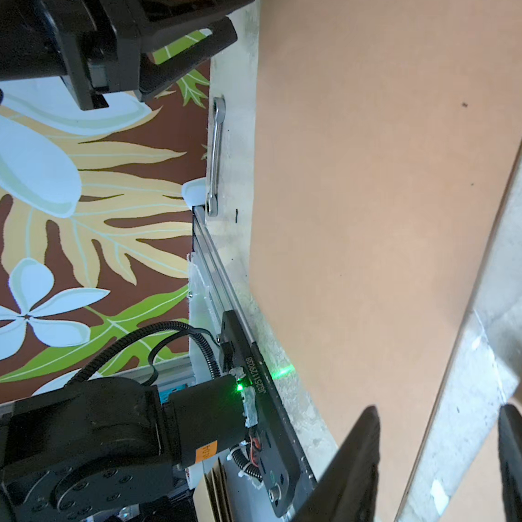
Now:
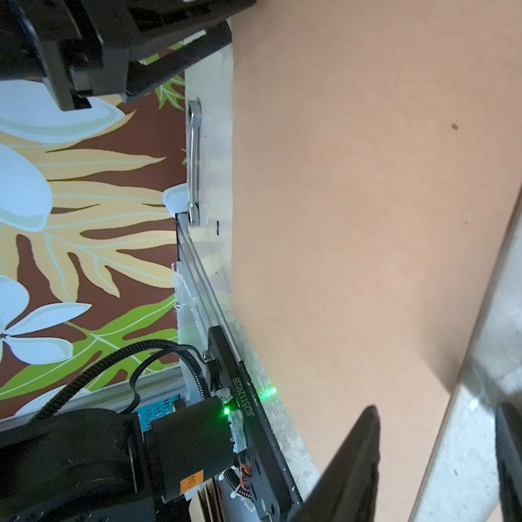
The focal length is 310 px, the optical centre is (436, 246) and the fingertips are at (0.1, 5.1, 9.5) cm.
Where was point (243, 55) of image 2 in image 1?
[268, 53]
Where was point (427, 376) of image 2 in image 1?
[435, 324]
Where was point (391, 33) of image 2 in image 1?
[409, 28]
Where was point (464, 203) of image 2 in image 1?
[472, 168]
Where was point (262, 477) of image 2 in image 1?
[272, 449]
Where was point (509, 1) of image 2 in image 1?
[510, 1]
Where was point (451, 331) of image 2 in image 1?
[458, 278]
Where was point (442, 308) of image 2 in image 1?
[450, 261]
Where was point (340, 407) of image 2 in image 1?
[354, 367]
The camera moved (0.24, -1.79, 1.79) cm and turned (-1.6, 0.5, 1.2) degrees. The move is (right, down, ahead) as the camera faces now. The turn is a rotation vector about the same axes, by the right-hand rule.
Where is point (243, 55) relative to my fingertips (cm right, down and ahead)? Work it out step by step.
In image 1: (268, 53)
Lens distortion: small, but non-square pixels can throw off triangulation
Estimated depth ≈ 20.8 cm
Right of the camera ≈ -13.1 cm
Down from the camera ≈ -12.0 cm
Offset = (right, down, depth) - fingertips = (-13.1, -12.0, 20.8) - (0.1, 5.1, 9.5) = (-13.2, -17.1, 11.3) cm
Between the fingers? no
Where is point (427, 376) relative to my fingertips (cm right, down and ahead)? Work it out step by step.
In image 1: (435, 324)
Lens distortion: small
With the camera's turn undone = (435, 324) rotated by (1.6, -0.5, -1.2) degrees = (434, 315)
Disparity in y = 315 - 376 = -61 px
Pixels from centre = 315 - 246 = 69 px
Depth = (focal length · move down - pixels from centre · move ahead) / disparity = (310 · (-1.79) - 69 · 1.79) / (-61) = (-554.9 - 123.51) / (-61) = -678.41 / (-61) = 11.1 cm
Right of the camera ≈ -0.3 cm
Down from the camera ≈ 4.3 cm
Offset = (right, down, depth) - fingertips = (-0.3, 4.3, 11.1) - (0.1, 5.1, 9.5) = (-0.4, -0.8, 1.6) cm
Between the fingers? no
